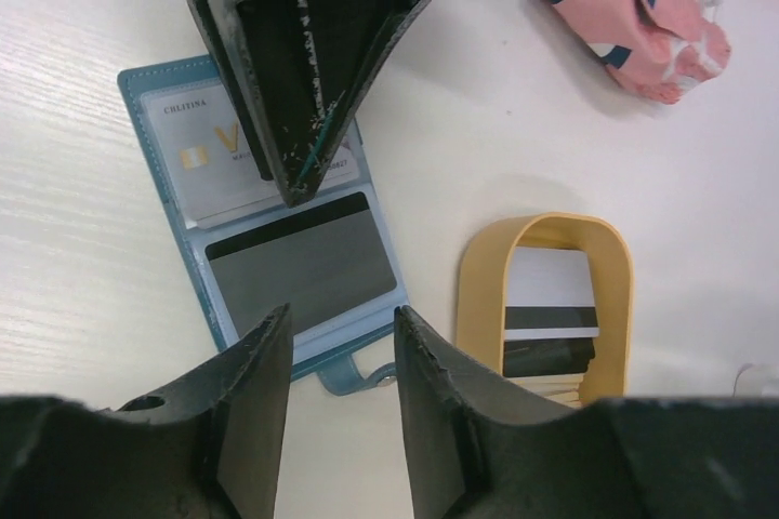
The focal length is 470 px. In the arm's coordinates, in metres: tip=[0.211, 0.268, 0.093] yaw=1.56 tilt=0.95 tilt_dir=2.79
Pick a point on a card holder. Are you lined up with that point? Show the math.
Card holder: at (271, 254)
Going straight down, the gripper lands at: (273, 295)
Error right in the picture ≈ -0.001 m
Error up in the picture ≈ 0.019 m
Picture right, in the arm's axes = (cos(yaw), sin(yaw)) = (cos(1.56), sin(1.56)) = (0.011, 1.000)
Picture up, in the arm's axes = (-sin(yaw), cos(yaw)) = (-1.000, 0.011)
Move = error right × picture right + error up × picture up = -0.001 × (0.011, 1.000) + 0.019 × (-1.000, 0.011) = (-0.019, -0.001) m
Target = tip + move = (0.211, 0.268) + (-0.019, -0.001) = (0.192, 0.267) m
Distance to move = √((-0.019)² + (-0.001)²) = 0.019 m
Lined up (within 0.02 m)? 0.019 < 0.02, so yes
